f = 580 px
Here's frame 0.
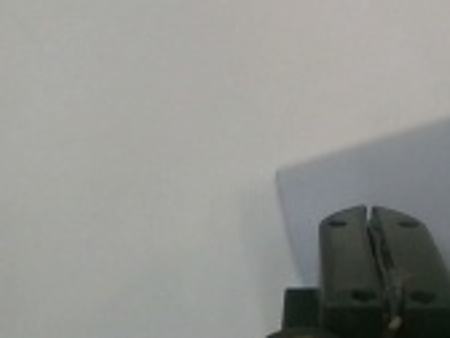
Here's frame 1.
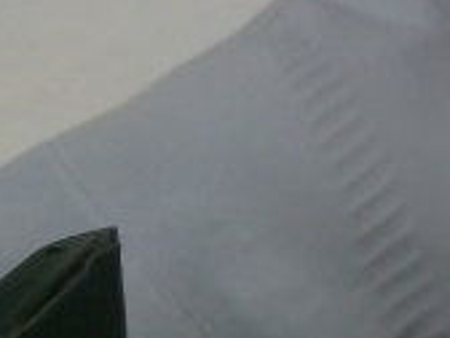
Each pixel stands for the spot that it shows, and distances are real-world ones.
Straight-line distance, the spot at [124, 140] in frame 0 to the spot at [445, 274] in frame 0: 14 centimetres.
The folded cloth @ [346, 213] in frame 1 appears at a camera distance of 17 centimetres.
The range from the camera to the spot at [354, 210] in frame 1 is 17 centimetres.
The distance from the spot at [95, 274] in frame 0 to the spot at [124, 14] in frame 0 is 11 centimetres.
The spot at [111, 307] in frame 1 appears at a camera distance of 9 centimetres.
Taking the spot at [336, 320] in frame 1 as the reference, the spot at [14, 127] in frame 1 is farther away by 12 centimetres.
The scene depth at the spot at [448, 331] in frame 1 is 16 centimetres.
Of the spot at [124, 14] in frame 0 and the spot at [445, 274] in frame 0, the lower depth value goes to the spot at [445, 274] in frame 0.
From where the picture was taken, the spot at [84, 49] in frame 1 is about 31 centimetres away.
